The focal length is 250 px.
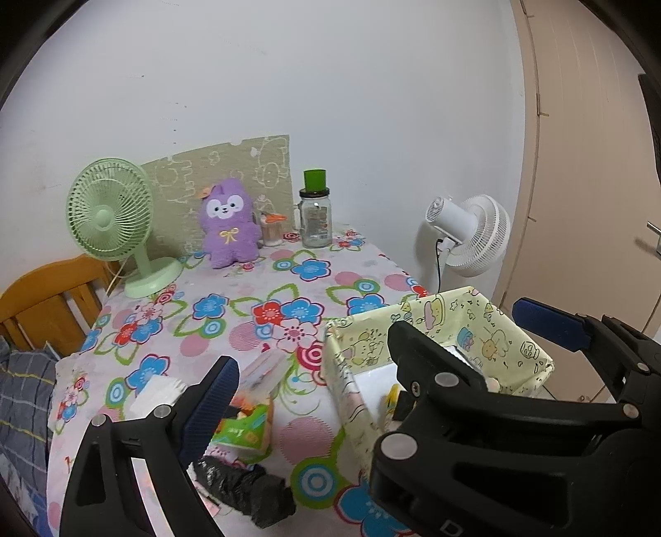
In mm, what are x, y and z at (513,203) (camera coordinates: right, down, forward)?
(893, -424, 977)

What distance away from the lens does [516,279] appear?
1.042 m

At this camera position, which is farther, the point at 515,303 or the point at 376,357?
the point at 376,357

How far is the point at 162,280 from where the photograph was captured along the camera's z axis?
49.1cm

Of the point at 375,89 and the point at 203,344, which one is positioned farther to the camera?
the point at 375,89

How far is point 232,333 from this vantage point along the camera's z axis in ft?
1.213

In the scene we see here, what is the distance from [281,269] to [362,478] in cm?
43.0

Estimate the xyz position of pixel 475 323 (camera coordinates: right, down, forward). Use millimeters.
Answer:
(175, 43, 276)

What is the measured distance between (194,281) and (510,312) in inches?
55.20

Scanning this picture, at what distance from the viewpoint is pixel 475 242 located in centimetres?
68.2

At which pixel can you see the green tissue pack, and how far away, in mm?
[247, 421], 224 mm

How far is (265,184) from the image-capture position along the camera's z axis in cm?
62.3

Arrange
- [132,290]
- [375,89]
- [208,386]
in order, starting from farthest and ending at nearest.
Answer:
[375,89] > [132,290] > [208,386]

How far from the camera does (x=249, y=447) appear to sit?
0.203 m

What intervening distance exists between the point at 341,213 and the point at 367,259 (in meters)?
0.250

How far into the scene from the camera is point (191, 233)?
0.611m

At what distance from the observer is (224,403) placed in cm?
9.3

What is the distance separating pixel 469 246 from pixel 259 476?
0.780 metres
